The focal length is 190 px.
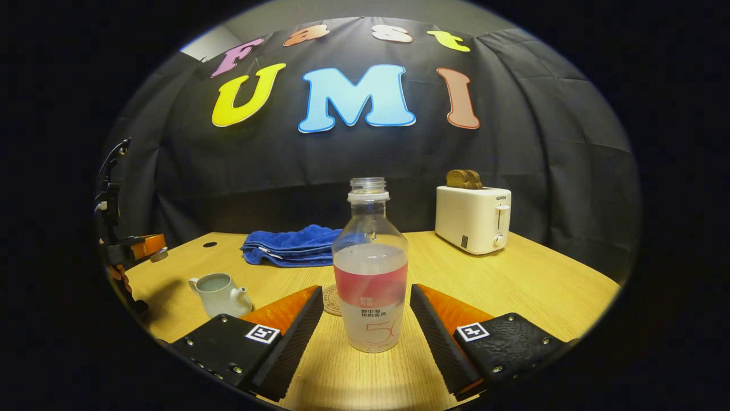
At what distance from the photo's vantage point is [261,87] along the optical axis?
1.589 feet

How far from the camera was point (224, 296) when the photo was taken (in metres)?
0.14

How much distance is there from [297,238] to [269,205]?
0.768ft

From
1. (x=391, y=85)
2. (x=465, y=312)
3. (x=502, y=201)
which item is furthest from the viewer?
(x=391, y=85)

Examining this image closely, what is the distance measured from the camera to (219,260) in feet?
1.17

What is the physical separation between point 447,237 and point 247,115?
2.642 ft

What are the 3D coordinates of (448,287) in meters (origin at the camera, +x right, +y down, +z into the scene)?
(0.135, 0.149, 0.247)

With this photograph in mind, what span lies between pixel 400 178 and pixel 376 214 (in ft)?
1.41

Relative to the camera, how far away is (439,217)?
1.622ft

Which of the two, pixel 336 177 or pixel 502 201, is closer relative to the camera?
pixel 502 201

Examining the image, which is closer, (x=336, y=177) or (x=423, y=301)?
(x=423, y=301)

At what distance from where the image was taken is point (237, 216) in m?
0.57

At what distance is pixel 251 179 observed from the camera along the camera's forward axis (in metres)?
0.55

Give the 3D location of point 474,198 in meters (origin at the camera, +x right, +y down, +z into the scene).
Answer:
(0.229, -0.017, 0.337)

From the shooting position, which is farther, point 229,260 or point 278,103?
point 278,103

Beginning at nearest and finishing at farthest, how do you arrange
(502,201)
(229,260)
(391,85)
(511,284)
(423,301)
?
(423,301), (511,284), (502,201), (229,260), (391,85)

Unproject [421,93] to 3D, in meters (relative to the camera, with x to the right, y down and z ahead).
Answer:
(0.189, -0.435, 0.495)

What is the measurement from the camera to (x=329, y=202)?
553mm

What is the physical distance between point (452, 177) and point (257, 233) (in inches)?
21.48

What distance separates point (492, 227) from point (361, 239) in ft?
1.12

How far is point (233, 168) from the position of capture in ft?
1.75

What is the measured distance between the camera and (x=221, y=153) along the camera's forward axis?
52.4 centimetres

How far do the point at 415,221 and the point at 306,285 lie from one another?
39.5 centimetres
